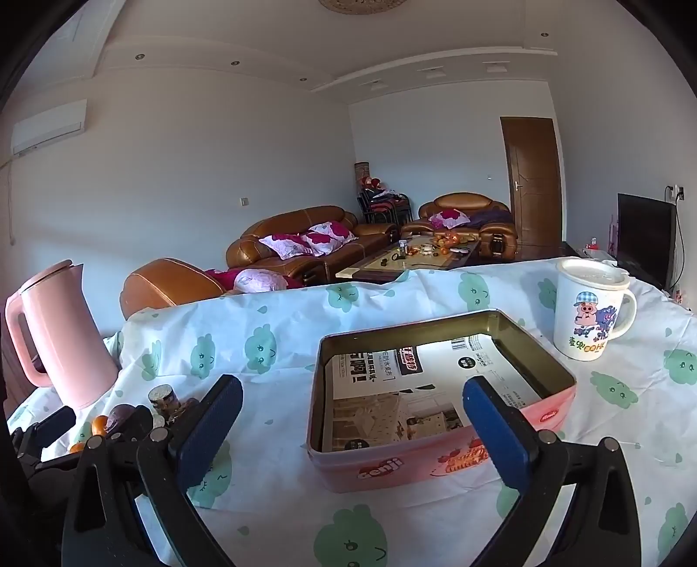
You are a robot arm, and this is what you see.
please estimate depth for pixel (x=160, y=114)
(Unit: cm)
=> about 159.2 centimeters
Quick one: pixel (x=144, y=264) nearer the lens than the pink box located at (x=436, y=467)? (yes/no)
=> no
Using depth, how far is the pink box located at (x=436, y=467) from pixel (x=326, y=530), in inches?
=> about 3.3 inches
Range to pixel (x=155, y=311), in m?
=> about 0.370 meters
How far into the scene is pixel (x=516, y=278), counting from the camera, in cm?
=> about 32.7 centimeters
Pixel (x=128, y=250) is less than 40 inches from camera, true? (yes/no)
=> no
